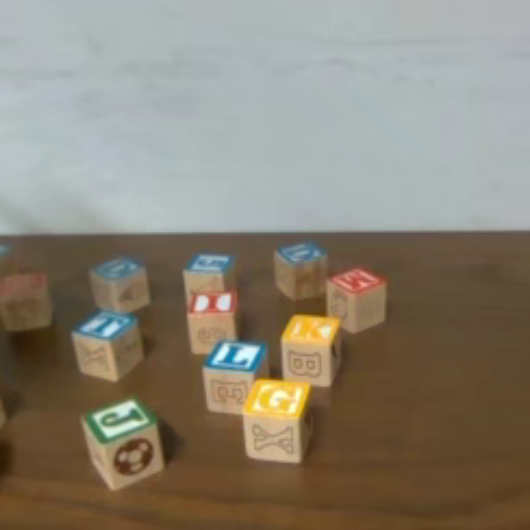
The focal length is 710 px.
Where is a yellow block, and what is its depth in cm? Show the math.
Pixel: (279, 396)
Opposite edges: (249, 396), (307, 402)
Size in the image = sqrt((307 - 249)**2 + (402 - 396)**2) = 58 px
Actual size ~ 3.0 cm
Depth = focal length * actual size / size in the image = 710 * 3.0 / 58 = 36.7 cm
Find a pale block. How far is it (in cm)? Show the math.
Pixel: (118, 426)
Opposite edges: (113, 407), (137, 481)
Size in the image = sqrt((137 - 113)**2 + (481 - 407)**2) = 78 px
Actual size ~ 3.9 cm
Depth = focal length * actual size / size in the image = 710 * 3.9 / 78 = 35.5 cm
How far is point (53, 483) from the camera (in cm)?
35.7
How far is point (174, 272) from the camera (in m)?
0.56
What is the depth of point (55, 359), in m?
0.46
